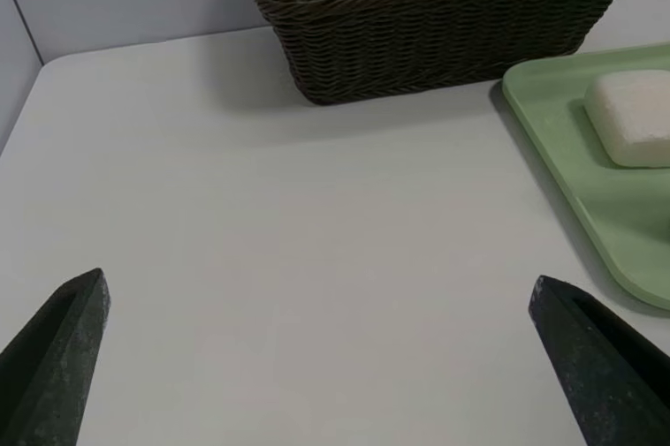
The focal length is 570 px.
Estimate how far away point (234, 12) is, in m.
0.585
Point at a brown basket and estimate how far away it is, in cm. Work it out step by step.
Position in the image: (379, 41)
Edges: (283, 45), (579, 45)
Span in pixels = 579 − 283 = 296 px
Real span ≈ 24.3 cm
Distance = focal length × real span ÷ span in pixels = 570 × 24.3 ÷ 296 = 46.8 cm
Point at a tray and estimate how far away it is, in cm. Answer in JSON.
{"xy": [622, 200], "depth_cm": 36.2}
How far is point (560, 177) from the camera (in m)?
0.368
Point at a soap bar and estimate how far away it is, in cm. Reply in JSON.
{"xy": [650, 117], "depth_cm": 37.2}
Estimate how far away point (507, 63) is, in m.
0.464
